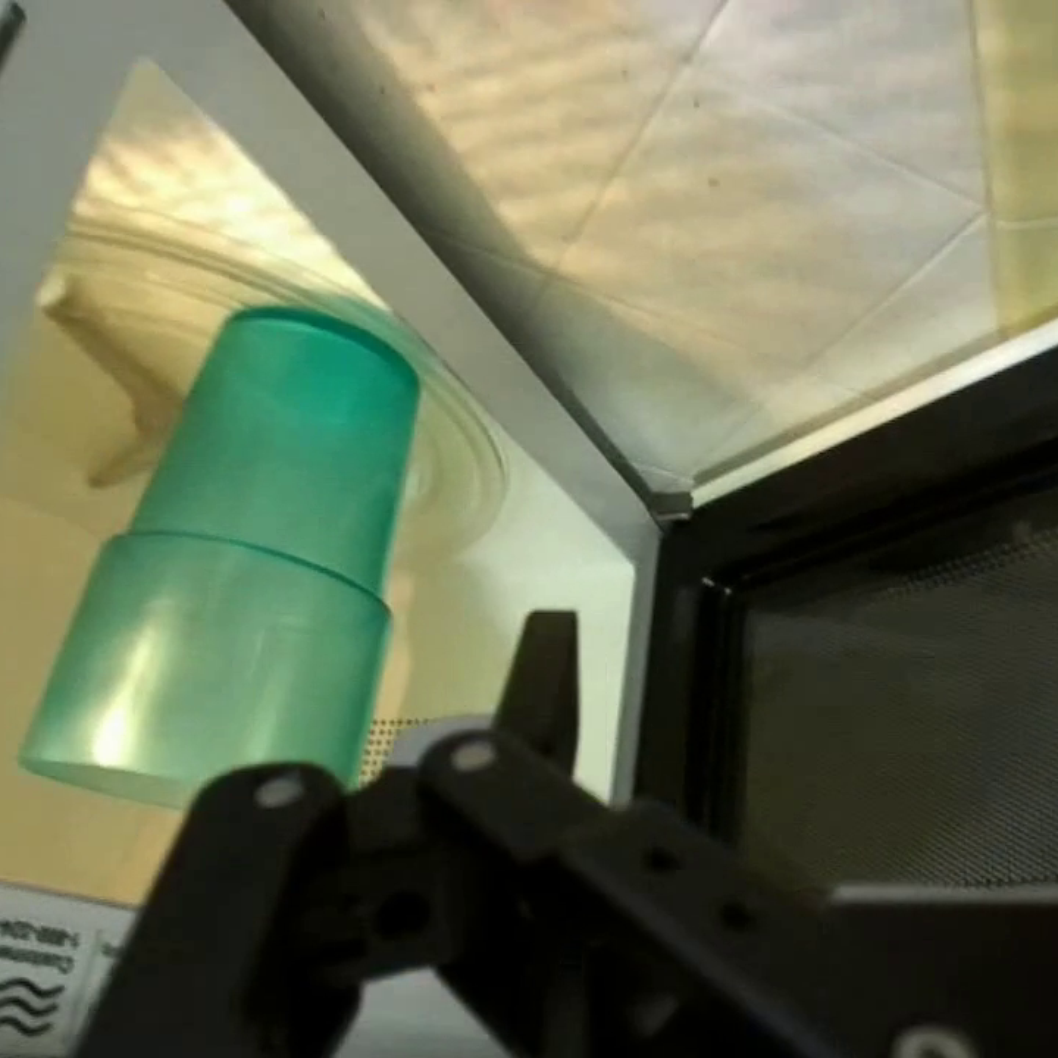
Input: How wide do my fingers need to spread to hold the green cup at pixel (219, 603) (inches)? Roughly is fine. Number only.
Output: 3
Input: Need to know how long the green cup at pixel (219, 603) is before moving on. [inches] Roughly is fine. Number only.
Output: 6
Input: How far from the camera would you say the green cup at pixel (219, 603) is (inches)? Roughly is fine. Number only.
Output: 11
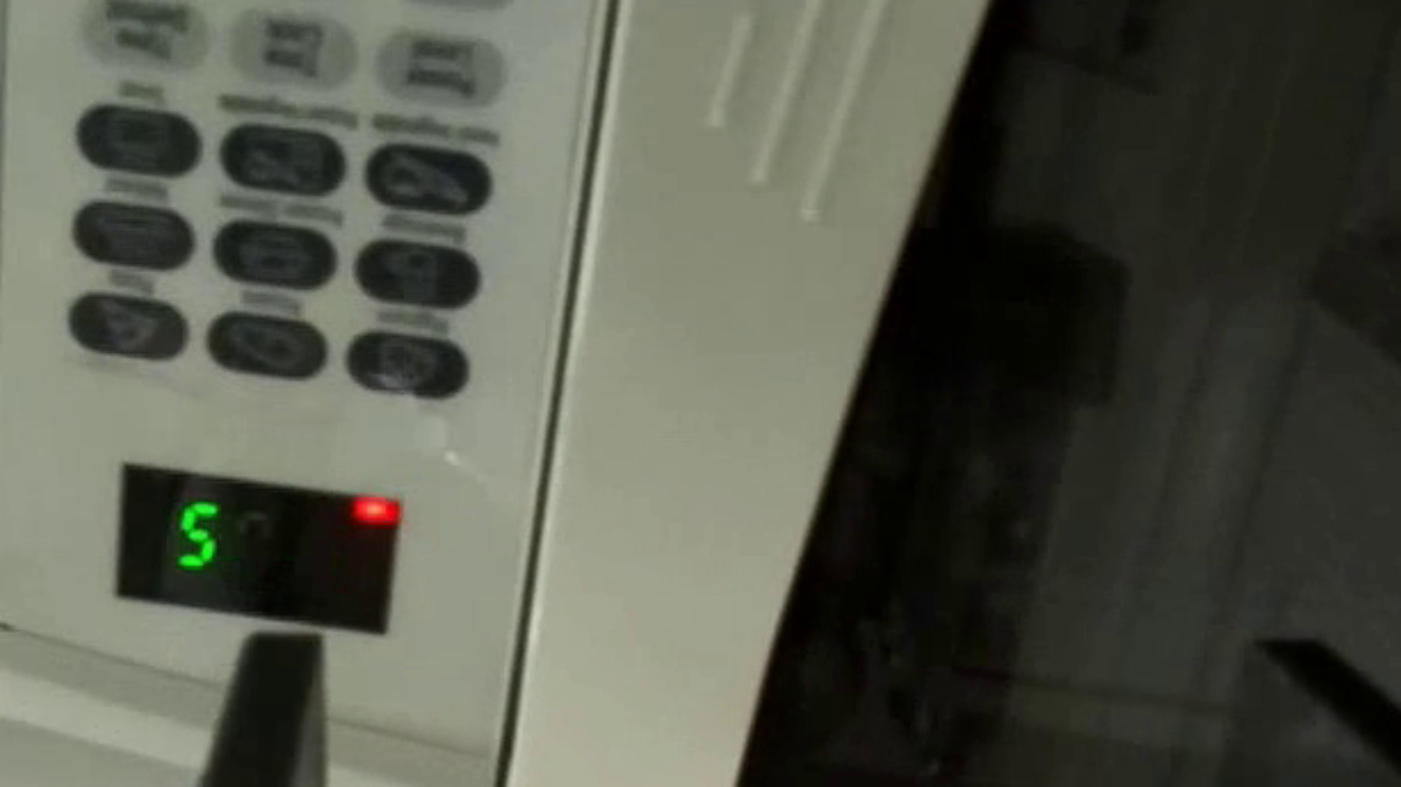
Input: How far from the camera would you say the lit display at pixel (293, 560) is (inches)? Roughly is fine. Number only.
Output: 8
